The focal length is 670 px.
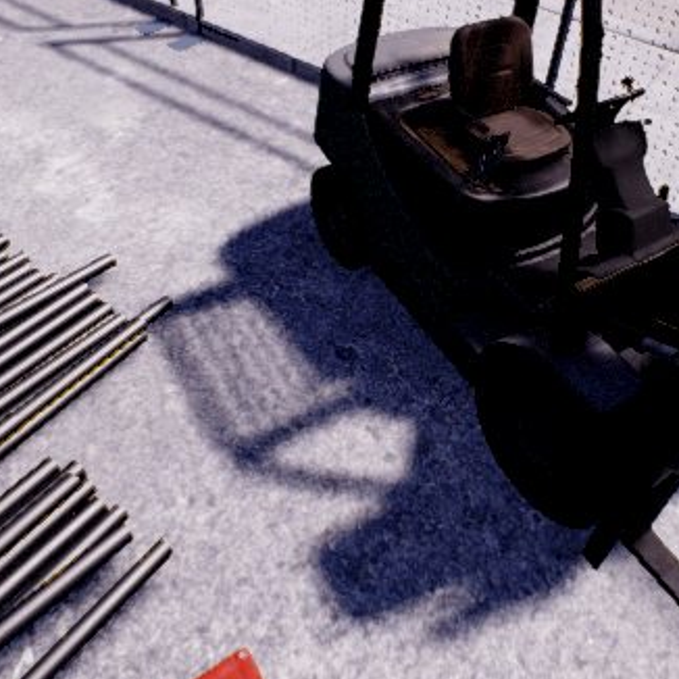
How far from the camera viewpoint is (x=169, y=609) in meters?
2.72

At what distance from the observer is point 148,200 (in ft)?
13.9

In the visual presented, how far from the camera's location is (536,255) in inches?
117

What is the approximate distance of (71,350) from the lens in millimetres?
3296

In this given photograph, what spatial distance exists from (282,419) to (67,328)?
3.76 feet

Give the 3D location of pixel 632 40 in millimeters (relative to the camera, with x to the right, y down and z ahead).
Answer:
(2790, -2852, 5743)

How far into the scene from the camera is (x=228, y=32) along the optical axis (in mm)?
5550

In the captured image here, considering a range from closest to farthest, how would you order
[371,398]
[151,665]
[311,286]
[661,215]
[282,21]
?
1. [661,215]
2. [151,665]
3. [371,398]
4. [311,286]
5. [282,21]

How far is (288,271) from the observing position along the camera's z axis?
152 inches

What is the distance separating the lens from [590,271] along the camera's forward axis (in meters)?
2.36

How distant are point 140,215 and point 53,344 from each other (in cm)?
112

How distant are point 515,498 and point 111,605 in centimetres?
161

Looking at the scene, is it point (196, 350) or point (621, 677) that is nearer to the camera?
point (621, 677)

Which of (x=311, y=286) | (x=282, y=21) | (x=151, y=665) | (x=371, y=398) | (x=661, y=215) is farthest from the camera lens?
(x=282, y=21)

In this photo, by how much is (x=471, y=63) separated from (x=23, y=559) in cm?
258

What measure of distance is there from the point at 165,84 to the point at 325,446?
3468mm

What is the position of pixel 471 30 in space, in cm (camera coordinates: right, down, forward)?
(57, -134, 268)

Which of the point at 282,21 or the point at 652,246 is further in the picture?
the point at 282,21

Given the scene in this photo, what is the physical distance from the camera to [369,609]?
8.86 ft

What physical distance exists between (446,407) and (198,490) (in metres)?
1.17

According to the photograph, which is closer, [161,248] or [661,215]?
[661,215]

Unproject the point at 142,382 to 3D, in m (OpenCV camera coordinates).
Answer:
(-0.91, 0.17, 3.37)

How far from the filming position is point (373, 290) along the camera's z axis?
3.77 meters
